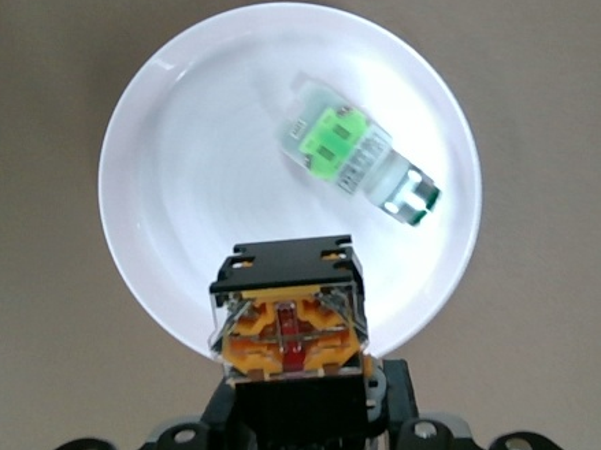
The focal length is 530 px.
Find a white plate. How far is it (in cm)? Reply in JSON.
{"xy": [199, 179], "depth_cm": 26.6}
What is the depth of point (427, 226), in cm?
26.9
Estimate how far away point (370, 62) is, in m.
0.251
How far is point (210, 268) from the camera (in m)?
0.276
